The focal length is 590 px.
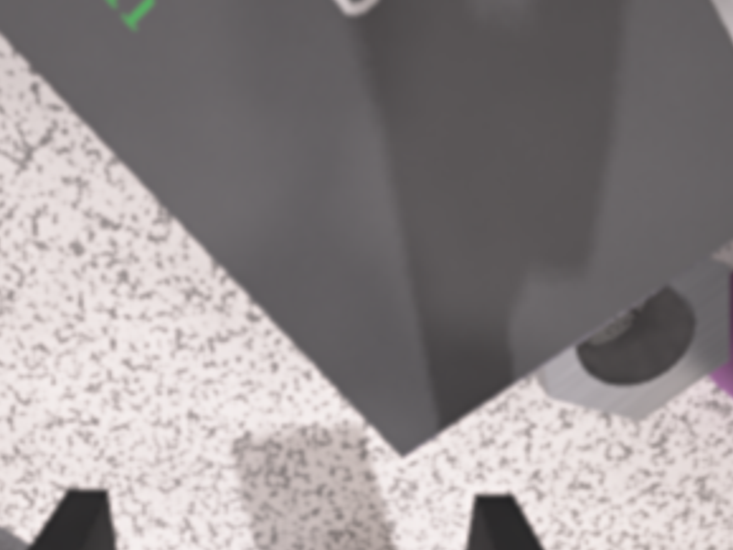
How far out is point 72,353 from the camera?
14.2 centimetres

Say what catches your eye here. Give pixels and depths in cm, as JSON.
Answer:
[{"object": "box", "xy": [363, 64], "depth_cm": 7.1}, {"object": "nut", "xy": [650, 351], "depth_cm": 14.0}]

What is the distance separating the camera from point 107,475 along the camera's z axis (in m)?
0.15

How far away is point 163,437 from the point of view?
15.2cm

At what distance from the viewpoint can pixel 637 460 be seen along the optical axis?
164mm

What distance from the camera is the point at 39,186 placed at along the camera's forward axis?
128 mm

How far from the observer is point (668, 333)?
0.452ft

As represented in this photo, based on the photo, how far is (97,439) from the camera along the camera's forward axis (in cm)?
15.1

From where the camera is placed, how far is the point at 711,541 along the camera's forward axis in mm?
175

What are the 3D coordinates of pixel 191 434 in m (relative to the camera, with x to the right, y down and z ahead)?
(-0.047, 0.043, 0.152)
